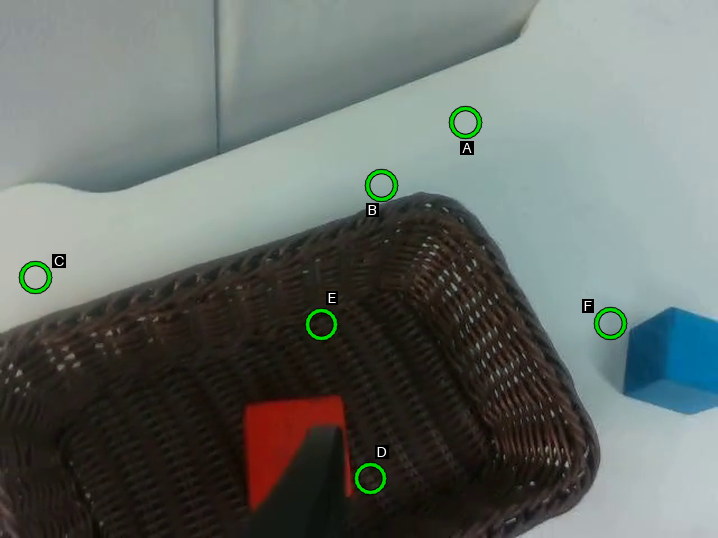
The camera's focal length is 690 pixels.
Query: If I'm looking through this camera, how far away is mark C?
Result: 41.4 cm.
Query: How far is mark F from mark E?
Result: 20.4 cm.
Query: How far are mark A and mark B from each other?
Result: 8.8 cm.
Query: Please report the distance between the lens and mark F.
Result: 47.8 cm.
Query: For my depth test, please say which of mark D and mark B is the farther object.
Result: Mark B.
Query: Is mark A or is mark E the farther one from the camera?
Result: Mark A.
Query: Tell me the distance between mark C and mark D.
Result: 23.1 cm.
